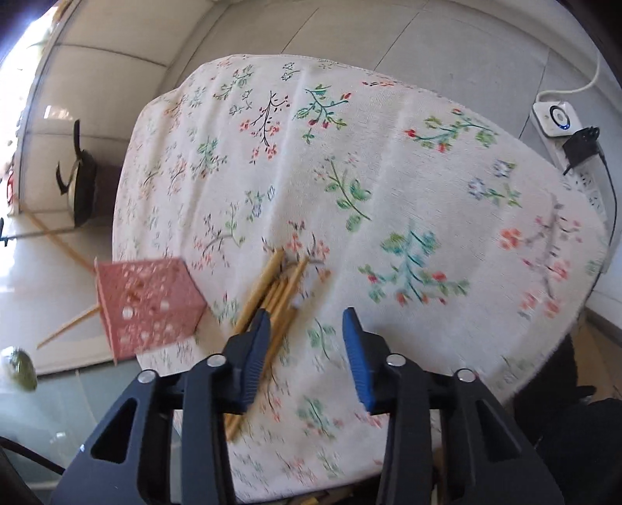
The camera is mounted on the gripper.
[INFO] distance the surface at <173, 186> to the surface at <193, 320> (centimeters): 15.7
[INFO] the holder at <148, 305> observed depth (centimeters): 17.0
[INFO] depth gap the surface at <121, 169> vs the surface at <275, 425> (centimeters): 58.1
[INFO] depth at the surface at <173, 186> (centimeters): 24.6
